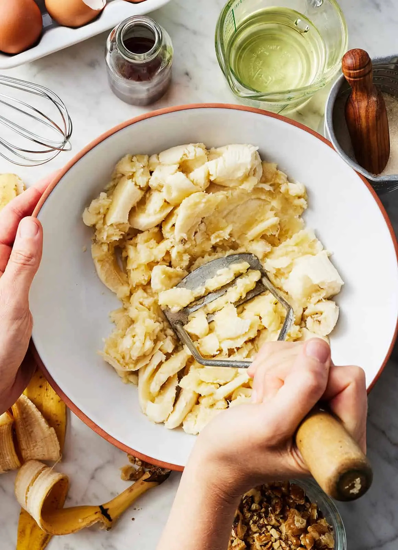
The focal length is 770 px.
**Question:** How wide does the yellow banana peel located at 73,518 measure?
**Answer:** 47 mm

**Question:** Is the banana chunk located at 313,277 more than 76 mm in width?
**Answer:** nope

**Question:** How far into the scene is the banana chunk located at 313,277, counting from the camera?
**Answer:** 593 mm

